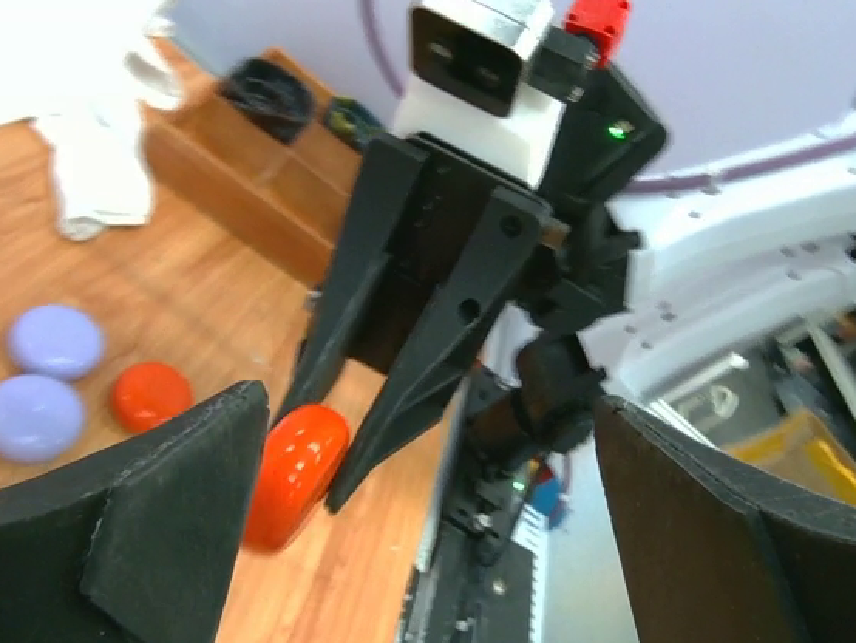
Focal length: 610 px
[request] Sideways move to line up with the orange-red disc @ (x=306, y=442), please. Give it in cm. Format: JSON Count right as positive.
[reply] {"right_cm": -4}
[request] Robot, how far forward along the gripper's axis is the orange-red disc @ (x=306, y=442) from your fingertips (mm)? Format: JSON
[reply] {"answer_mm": 7}
